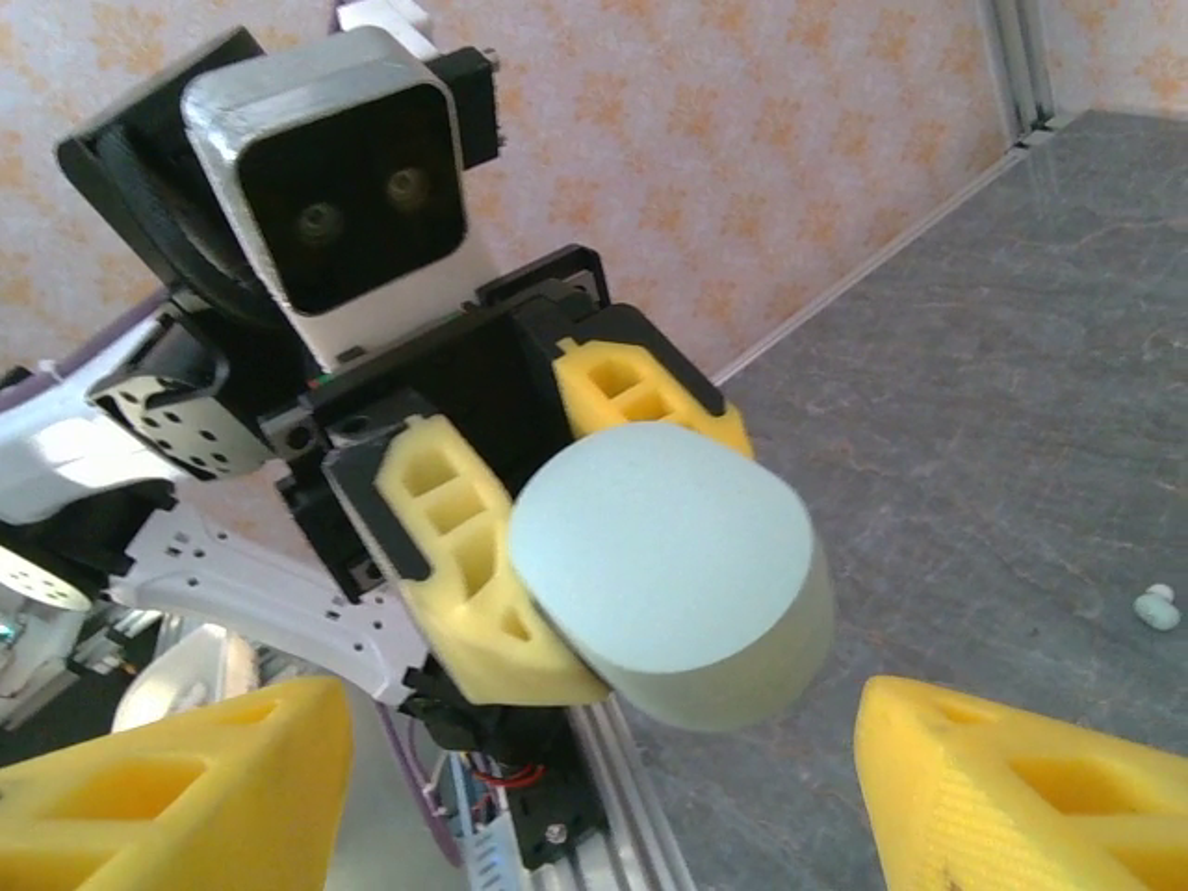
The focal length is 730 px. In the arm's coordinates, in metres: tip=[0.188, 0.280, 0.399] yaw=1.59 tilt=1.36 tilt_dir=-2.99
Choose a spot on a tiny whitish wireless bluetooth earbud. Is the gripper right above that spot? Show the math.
Tiny whitish wireless bluetooth earbud: at (1157, 606)
Spot straight below the gripper: below the image
Gap right in the image ≈ 0.144 m
Gap up in the image ≈ 0.196 m
Image right, in the arm's axes = (cos(yaw), sin(yaw)) = (cos(1.59), sin(1.59)) = (-0.019, 1.000)
Image up, in the arm's axes = (-sin(yaw), cos(yaw)) = (-1.000, -0.019)
Move = gap right × image right + gap up × image up = 0.144 × (-0.019, 1.000) + 0.196 × (-1.000, -0.019) = (-0.199, 0.140) m
Target = tip + move = (0.188, 0.280) + (-0.199, 0.140) = (-0.011, 0.420) m
Length of the move = √((-0.199)² + 0.140²) = 0.243 m
Lined up (within 0.02 m)? 0.243 ≥ 0.02, so no
